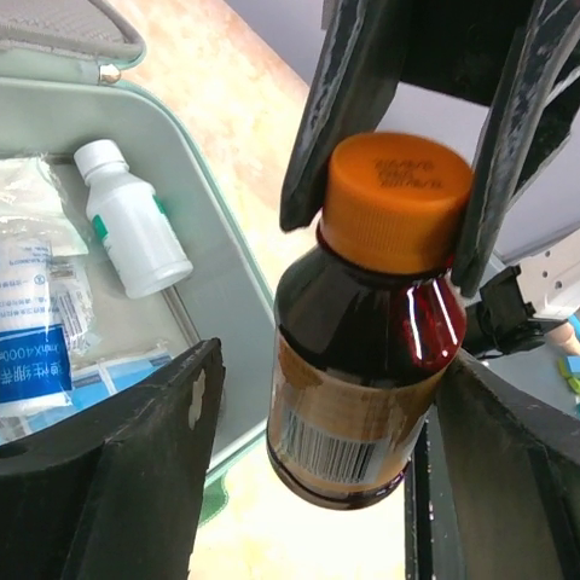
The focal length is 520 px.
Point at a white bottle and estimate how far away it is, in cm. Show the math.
Pixel: (132, 226)
Edges: (95, 231), (157, 201)
Span in the image = sqrt((157 - 95)**2 + (231 - 201)**2) = 69 px
Physical span ~ 4.2 cm
Distance from the camera = focal length * physical span / span in the image = 520 * 4.2 / 69 = 31.7 cm
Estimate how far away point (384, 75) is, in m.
0.13
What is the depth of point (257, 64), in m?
0.61
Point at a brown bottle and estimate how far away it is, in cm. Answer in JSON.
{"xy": [370, 313], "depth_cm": 10.1}
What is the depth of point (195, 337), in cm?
36.8
